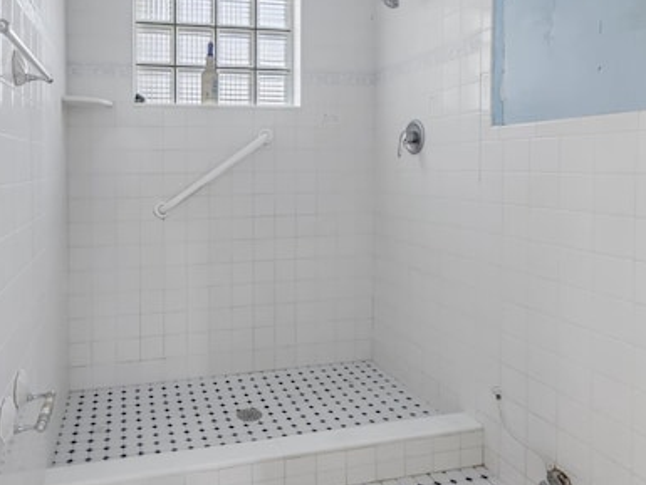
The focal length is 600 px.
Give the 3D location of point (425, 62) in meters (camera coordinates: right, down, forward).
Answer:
(0.46, -0.81, 2.68)

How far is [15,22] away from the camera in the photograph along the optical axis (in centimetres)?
150

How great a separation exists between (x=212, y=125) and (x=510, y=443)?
6.51ft

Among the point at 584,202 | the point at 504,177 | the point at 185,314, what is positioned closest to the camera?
the point at 584,202

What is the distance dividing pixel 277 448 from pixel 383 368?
1.22 m

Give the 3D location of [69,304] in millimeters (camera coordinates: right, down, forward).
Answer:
(-1229, 300, 2891)

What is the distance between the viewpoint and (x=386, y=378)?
10.1ft

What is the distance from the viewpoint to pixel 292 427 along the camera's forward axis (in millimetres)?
2486

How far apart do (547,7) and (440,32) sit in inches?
27.9

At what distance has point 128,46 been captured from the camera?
2864 millimetres

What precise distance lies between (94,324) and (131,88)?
1170 mm

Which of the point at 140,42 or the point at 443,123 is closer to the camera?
the point at 443,123

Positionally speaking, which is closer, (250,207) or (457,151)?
(457,151)

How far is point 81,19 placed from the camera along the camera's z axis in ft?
9.12

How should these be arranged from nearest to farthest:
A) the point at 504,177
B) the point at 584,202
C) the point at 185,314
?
the point at 584,202, the point at 504,177, the point at 185,314

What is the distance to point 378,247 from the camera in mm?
3292

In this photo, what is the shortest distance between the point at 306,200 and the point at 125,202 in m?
0.92

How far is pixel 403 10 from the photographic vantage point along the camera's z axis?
9.46 ft

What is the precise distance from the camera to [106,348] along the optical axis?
295cm

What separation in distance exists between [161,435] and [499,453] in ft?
4.27

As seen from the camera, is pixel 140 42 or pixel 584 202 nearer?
pixel 584 202

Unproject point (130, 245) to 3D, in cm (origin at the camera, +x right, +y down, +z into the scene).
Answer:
(-96, 2, 295)

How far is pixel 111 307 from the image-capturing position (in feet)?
9.66
